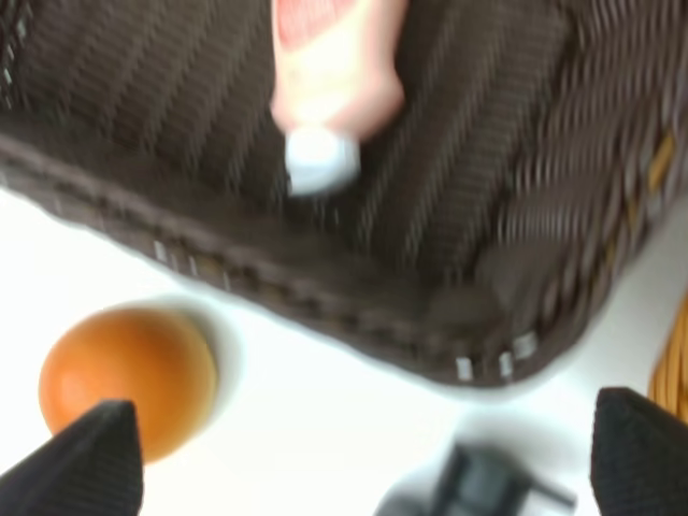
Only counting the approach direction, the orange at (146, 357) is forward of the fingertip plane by 11 cm.
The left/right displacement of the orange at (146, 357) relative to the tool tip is 8 cm to the left.
